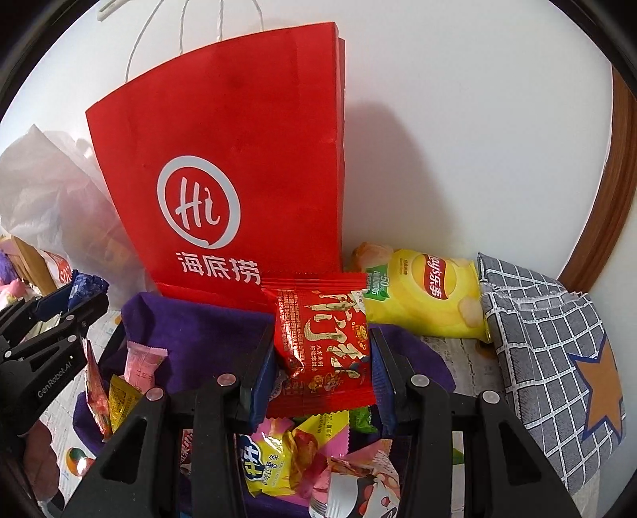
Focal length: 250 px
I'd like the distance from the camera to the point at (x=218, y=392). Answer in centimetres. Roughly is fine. 7 cm.
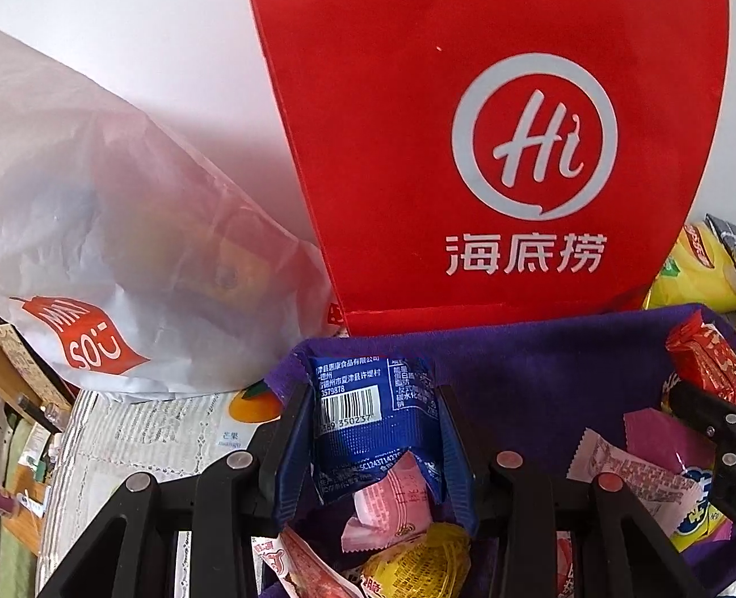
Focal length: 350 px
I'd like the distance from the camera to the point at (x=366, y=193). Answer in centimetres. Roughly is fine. 16 cm.
